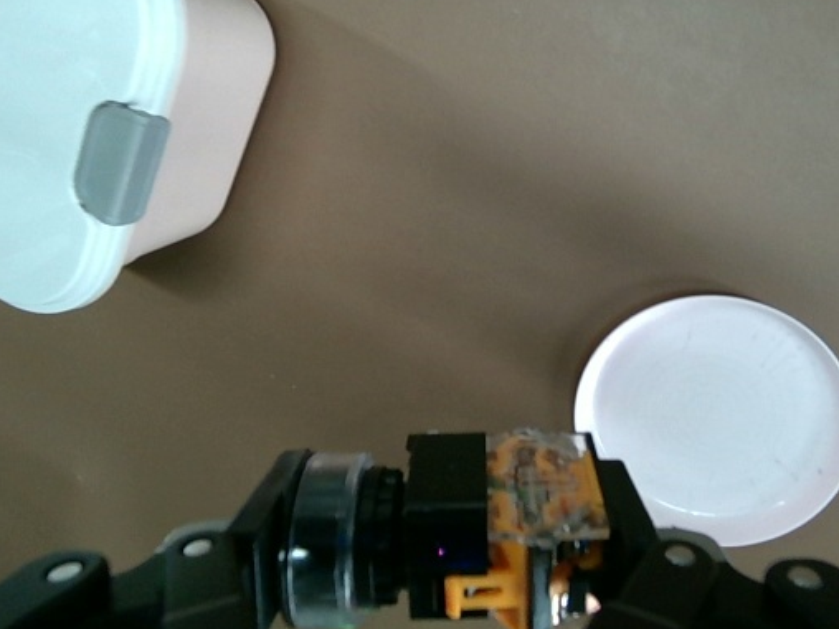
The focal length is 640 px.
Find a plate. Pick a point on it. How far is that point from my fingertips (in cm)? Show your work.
Where the fingertips would meet: pixel (459, 485), depth ≈ 16.4 cm
Plate: pixel (722, 405), depth ≈ 44.6 cm
Ahead = object depth - fingertip depth = 44.6 - 16.4 = 28.2 cm
Right of the fingertips ≈ 16.5 cm
Down from the fingertips ≈ 4.7 cm
Straight-line distance = √(ahead² + right² + down²) = √(28.2² + 16.5² + 4.7²) = 33.0 cm
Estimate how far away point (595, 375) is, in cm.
45.4
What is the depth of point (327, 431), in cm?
52.8
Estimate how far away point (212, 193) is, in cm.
46.2
